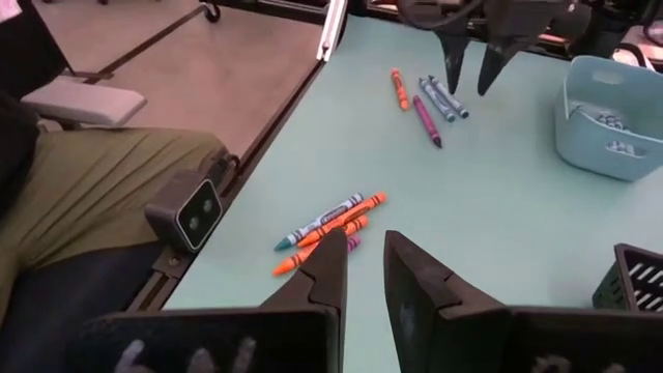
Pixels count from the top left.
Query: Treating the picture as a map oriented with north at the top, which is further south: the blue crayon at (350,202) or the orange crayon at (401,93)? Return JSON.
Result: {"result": "the blue crayon"}
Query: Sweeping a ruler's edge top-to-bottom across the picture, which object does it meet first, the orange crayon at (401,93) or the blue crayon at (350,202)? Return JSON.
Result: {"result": "the orange crayon"}
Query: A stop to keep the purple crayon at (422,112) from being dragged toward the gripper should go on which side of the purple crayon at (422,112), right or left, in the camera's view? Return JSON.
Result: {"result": "left"}
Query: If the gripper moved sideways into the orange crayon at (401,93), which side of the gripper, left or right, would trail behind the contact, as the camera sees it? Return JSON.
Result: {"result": "left"}
